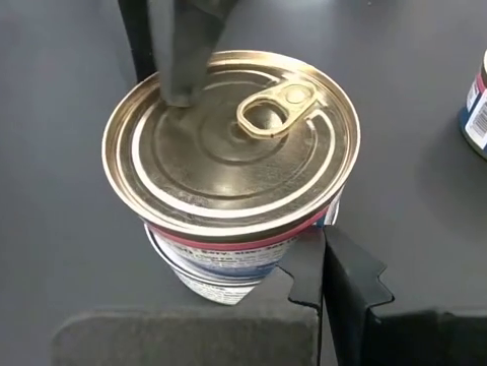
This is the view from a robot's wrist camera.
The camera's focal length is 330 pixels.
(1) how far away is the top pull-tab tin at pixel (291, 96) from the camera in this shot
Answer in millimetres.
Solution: 123 millimetres
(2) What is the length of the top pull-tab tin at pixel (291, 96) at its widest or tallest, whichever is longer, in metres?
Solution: 0.031 metres
